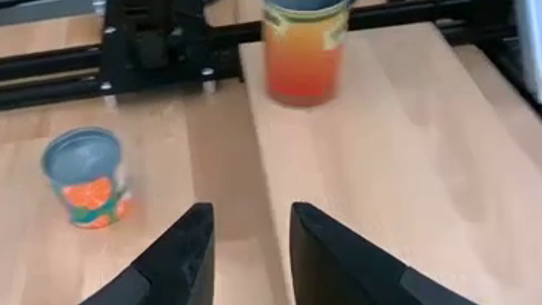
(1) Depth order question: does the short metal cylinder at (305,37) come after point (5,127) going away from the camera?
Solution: no
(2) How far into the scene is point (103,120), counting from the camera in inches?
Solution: 19.3
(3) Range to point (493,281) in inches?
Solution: 13.0
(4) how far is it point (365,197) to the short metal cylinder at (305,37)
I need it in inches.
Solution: 5.0
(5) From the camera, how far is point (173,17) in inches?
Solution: 18.7
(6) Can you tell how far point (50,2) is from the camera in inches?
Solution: 86.7
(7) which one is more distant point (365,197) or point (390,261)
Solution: point (365,197)
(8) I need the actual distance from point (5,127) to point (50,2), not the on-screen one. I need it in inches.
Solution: 78.8
